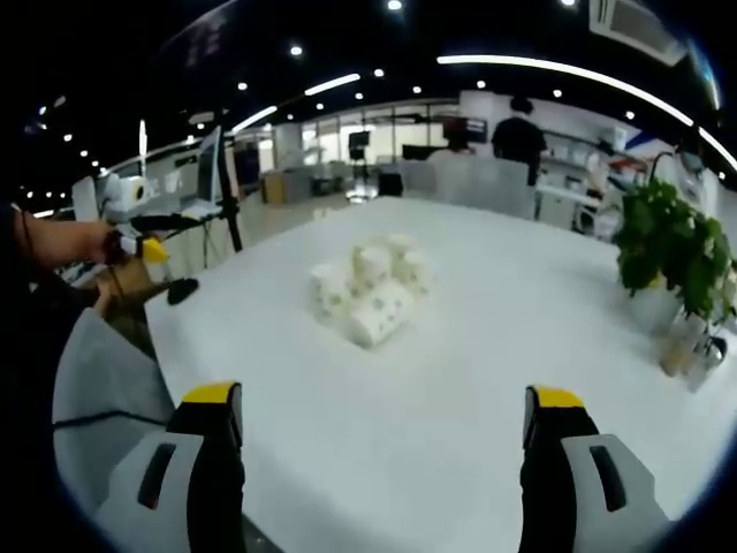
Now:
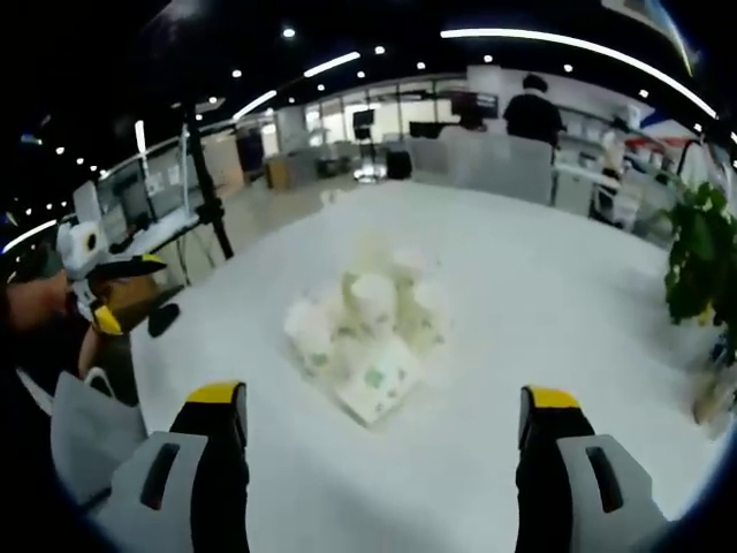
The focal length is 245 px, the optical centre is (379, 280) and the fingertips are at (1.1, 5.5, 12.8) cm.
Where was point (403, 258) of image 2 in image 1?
[399, 240]
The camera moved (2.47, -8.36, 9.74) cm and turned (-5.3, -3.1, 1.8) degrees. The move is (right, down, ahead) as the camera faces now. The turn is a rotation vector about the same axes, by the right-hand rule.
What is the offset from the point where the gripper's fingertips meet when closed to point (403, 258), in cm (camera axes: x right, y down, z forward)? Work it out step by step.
In image 1: (399, 240)
Lens distortion: small
Without the rotation = (399, 240) rotated by (5.3, 3.1, -1.8) degrees = (411, 215)
Disparity in y = 215 - 258 = -43 px
Pixels from centre = 215 - 280 = -65 px
Depth = (focal length · move down - pixels from centre · move ahead) / disparity = (245 · (-8.36) - (-65) · 9.74) / (-43) = (-2048.2 - (-633.1)) / (-43) = -1415.1 / (-43) = 32.9 cm
Right of the camera = (x - centre x) · depth / focal length = (403 - 379) · 32.9 / 245 = 3.2 cm
Down from the camera = (y - centre y) · depth / focal length = (258 - 280) · 32.9 / 245 = -3.0 cm
Offset = (right, down, depth) - fingertips = (3.2, -3.0, 32.9) - (1.1, 5.5, 12.8) = (2.1, -8.5, 20.1) cm
Would the fingertips close on that exact spot? no
